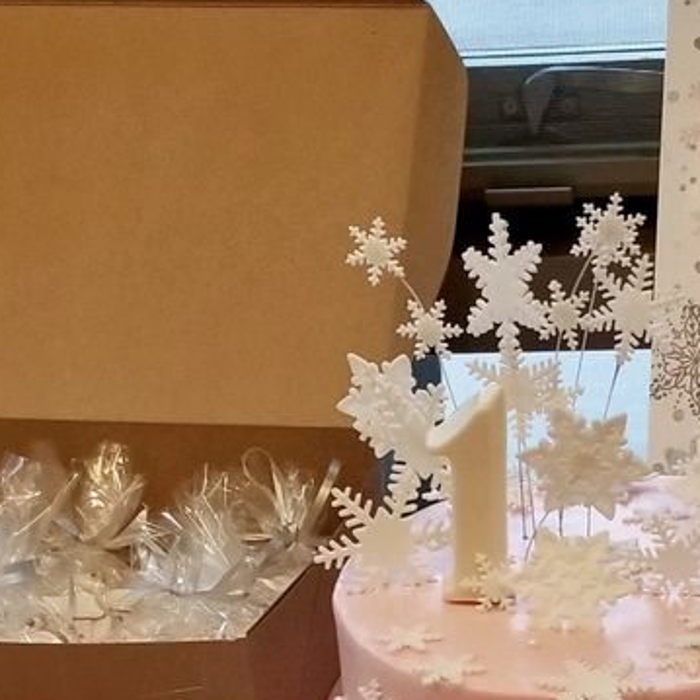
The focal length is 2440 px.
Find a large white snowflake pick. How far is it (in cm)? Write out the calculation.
Pixel: (504, 289)
Endpoints: (498, 215), (509, 353)
Span in the image = √((509 - 498)² + (353 - 215)²) = 138 px
Real span ≈ 4.8 cm
Depth = focal length · real span / span in the image = 2440 · 4.8 / 138 = 84.9 cm
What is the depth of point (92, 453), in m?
1.22
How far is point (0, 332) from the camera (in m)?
1.21
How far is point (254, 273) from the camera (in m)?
1.21
